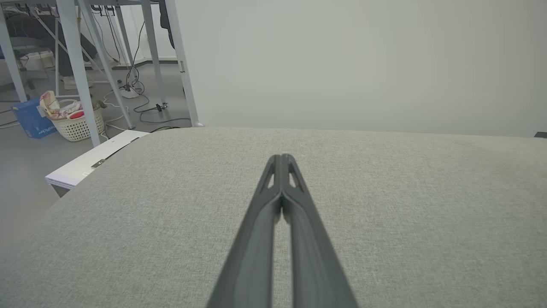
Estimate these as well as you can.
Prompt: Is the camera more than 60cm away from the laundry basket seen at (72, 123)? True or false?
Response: True

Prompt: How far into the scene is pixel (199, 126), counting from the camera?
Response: About 77.4cm

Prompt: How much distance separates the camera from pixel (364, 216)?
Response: About 25.4cm

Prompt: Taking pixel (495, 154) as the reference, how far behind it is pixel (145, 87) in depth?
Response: About 158.6cm

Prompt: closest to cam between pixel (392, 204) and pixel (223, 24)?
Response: Pixel (392, 204)

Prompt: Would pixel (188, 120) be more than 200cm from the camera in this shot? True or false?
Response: False

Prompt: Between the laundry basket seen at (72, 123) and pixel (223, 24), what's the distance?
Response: About 116.8cm

